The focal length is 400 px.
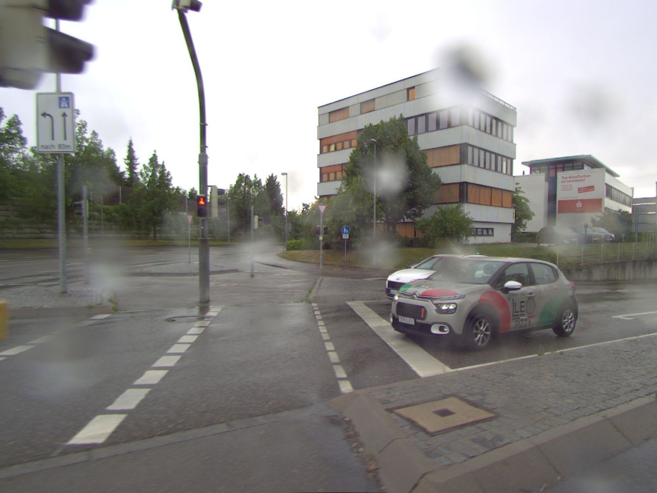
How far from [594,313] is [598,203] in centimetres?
5495

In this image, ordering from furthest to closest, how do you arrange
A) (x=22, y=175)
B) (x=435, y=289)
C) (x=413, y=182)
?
1. (x=22, y=175)
2. (x=413, y=182)
3. (x=435, y=289)

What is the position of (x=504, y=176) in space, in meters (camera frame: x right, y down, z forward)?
(17.54, -6.75, 39.84)

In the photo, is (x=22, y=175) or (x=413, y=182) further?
(x=22, y=175)

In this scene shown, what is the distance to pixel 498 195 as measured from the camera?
39342 mm

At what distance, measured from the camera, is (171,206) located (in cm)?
6462

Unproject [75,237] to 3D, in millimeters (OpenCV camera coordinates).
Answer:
(-25978, -906, 42398)

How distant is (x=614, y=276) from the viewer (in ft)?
93.1

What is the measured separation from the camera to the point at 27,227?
40889 millimetres

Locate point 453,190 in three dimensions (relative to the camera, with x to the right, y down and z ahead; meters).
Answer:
(10.90, -4.72, 34.90)

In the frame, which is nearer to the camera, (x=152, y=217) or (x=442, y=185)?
(x=442, y=185)

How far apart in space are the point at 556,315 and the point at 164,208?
5401 centimetres

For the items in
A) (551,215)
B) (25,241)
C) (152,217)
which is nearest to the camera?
(25,241)

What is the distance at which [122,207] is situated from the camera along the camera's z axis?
177ft

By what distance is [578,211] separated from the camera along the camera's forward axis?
187 feet

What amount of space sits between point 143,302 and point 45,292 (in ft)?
8.75

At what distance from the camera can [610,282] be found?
28.3 metres

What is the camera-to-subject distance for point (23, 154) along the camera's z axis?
3264 cm

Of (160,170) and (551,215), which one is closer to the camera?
(160,170)

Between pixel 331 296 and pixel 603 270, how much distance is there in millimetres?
24502

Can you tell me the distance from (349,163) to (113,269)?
18.8 metres

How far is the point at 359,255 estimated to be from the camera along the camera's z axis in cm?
2817

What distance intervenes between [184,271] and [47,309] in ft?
32.5
